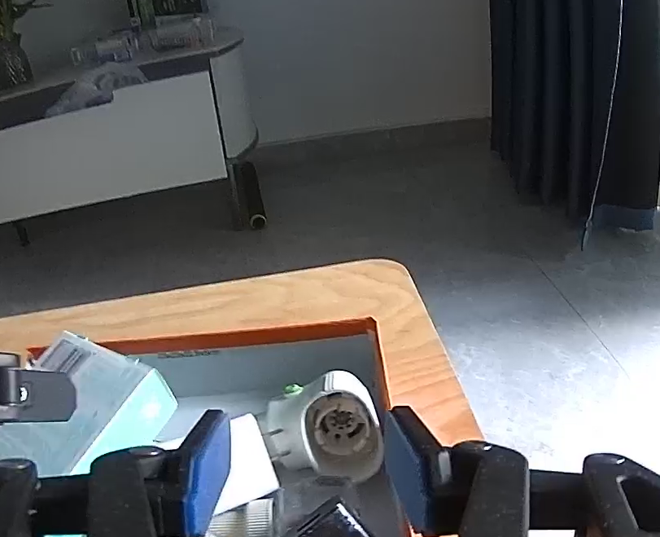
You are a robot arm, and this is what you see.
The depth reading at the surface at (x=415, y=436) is 0.11 m.
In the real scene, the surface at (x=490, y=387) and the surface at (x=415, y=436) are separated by 0.78 m, point to point.
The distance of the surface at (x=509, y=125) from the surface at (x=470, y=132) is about 0.20 m.
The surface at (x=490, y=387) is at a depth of 0.85 m.
